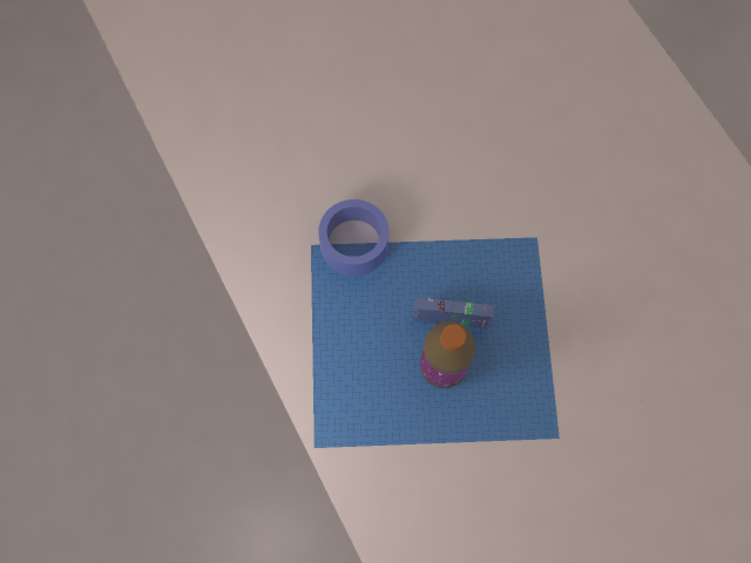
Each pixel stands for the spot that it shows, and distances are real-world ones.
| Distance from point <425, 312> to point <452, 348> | 13.0 centimeters |
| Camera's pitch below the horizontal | 71 deg |
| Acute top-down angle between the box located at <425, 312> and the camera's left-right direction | 6 deg |
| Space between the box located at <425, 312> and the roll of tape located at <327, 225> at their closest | 8.2 centimeters |
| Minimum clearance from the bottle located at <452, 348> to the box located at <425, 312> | 2.7 centimeters |
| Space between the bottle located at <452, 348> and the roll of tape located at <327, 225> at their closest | 13.8 centimeters |
